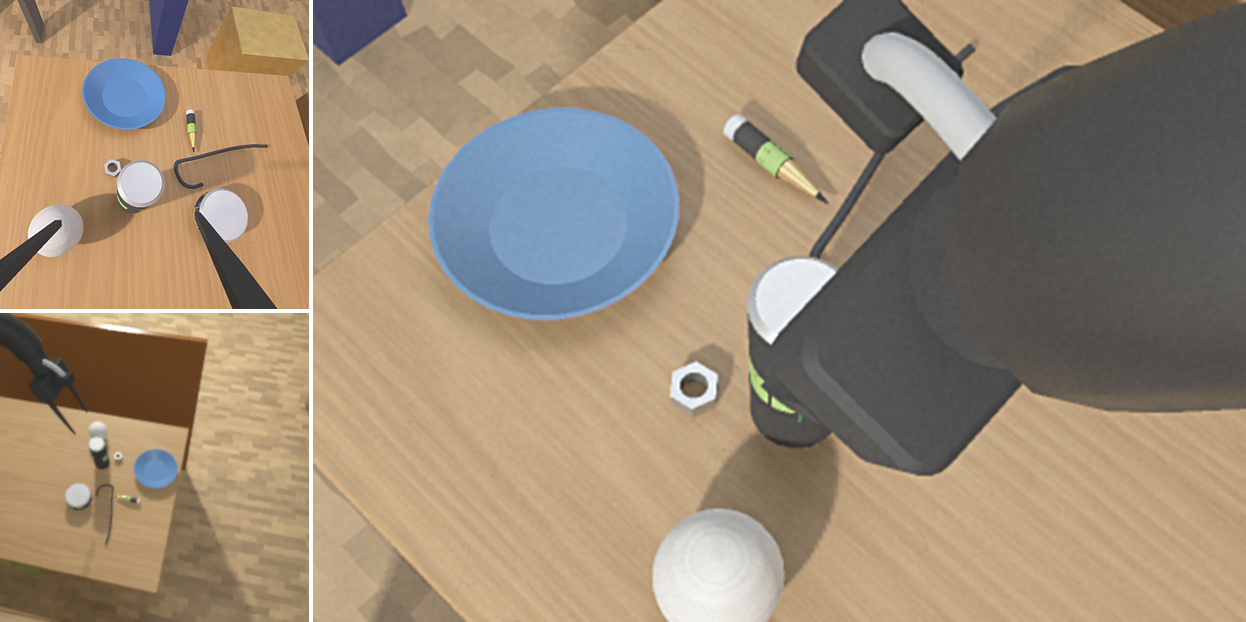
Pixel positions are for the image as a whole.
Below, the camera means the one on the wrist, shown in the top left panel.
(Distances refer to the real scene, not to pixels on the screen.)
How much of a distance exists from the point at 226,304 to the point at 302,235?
189mm

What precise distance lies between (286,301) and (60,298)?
35.3 centimetres

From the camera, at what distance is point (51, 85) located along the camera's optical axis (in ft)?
1.31

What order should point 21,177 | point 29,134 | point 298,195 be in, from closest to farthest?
point 21,177 < point 29,134 < point 298,195

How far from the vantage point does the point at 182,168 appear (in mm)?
391

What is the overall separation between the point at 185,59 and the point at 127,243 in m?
1.61

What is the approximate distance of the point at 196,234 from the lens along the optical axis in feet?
1.18

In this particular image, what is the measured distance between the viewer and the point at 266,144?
0.44 m

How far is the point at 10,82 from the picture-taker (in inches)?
53.75

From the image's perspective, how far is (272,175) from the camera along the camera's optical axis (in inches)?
16.41

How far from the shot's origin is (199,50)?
5.604 feet

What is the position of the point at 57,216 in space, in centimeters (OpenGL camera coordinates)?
(-12.3, -7.8, -27.6)

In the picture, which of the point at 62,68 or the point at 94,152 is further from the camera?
the point at 62,68

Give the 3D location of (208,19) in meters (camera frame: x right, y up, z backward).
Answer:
(0.464, 1.169, -1.837)

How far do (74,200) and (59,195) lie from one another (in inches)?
0.96

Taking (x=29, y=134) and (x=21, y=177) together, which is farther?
(x=29, y=134)

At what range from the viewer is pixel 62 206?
29.2 centimetres
